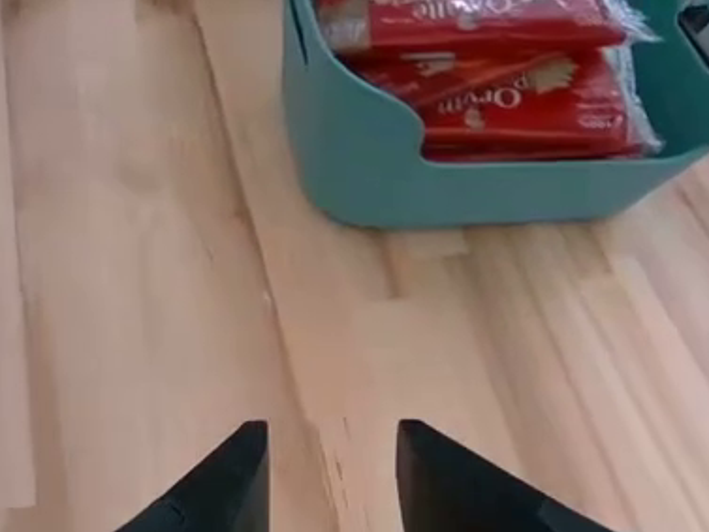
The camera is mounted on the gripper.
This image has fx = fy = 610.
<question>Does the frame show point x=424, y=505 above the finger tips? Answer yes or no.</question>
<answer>No</answer>
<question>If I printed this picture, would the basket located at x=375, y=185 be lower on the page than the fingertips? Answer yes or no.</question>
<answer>No</answer>
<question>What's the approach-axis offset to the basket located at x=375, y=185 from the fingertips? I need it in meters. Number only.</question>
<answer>0.250</answer>
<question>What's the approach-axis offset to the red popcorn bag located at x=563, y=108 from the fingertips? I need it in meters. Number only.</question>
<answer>0.255</answer>
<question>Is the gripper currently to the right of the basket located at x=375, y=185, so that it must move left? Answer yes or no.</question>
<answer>No</answer>
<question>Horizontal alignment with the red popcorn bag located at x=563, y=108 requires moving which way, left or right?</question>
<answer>right</answer>
